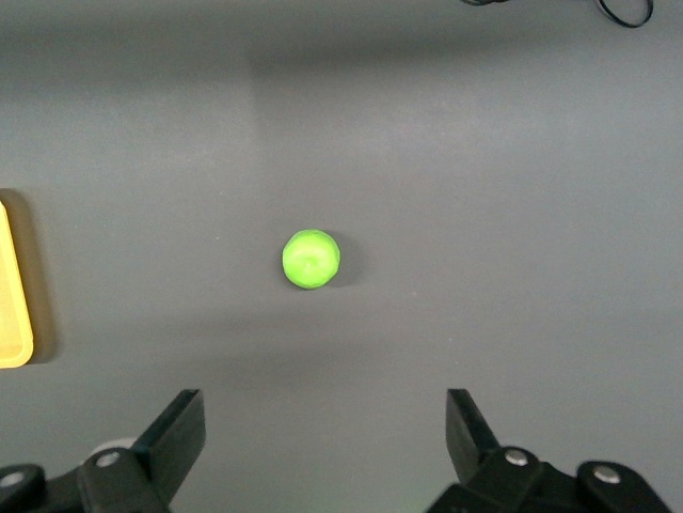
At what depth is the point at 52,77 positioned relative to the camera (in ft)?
1.836

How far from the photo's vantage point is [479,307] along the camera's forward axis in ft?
1.958

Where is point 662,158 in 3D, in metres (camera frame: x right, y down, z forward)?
(0.429, -0.134, 0.552)

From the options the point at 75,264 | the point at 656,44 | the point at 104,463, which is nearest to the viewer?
the point at 104,463

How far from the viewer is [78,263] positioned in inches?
23.81

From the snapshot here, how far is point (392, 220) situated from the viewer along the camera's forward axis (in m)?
0.579

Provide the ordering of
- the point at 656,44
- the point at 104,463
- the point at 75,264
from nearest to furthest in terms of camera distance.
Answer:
the point at 104,463, the point at 656,44, the point at 75,264

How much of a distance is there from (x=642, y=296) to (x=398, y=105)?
0.441 m

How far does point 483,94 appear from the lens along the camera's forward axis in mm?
546

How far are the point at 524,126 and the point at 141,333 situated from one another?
0.625 metres

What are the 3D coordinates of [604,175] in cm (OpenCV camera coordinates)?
(35.5, -11.2, 55.9)

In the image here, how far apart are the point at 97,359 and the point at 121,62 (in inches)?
17.11

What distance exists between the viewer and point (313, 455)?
647 millimetres

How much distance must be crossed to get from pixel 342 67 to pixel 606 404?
62.2cm

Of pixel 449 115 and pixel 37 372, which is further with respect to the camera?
pixel 37 372

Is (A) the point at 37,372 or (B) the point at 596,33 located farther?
(A) the point at 37,372

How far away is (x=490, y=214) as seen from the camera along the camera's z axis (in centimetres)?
57.3

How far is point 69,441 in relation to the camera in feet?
2.155

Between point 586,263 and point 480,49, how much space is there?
32.8 cm

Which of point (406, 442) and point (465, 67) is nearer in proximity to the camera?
point (465, 67)

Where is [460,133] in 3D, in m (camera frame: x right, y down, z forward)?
(0.157, -0.169, 0.556)

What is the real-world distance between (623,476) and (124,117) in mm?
646

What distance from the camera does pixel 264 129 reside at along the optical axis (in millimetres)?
563
